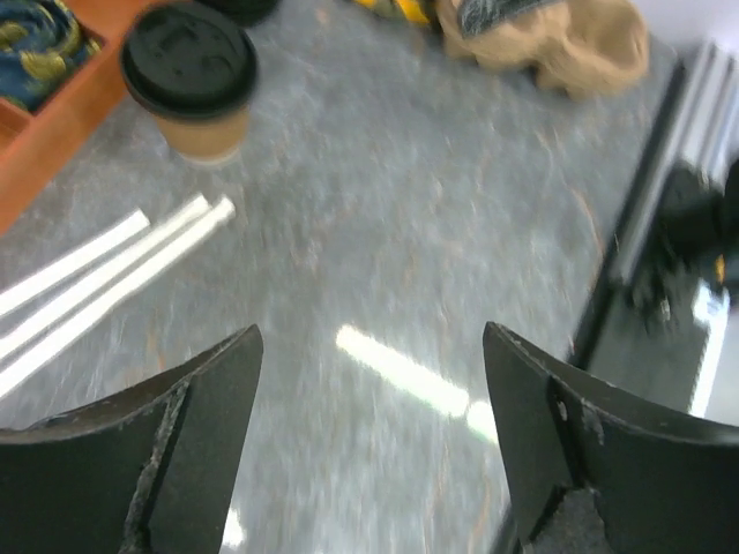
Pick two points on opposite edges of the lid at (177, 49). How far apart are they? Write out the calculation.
Actual size ≈ 7.4 cm
Opposite edges: (136, 22), (238, 89)
Size in the image = √((238 - 136)² + (89 - 22)²) = 122 px
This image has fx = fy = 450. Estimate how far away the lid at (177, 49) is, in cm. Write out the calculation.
Depth = focal length × actual size / size in the image = 450 × 7.4 / 122 = 27.3 cm
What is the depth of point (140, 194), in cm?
36.2
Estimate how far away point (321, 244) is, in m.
0.389
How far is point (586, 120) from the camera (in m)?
0.501
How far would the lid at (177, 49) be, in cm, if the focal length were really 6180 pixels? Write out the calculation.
Depth = focal length × actual size / size in the image = 6180 × 7.4 / 122 = 374.9 cm
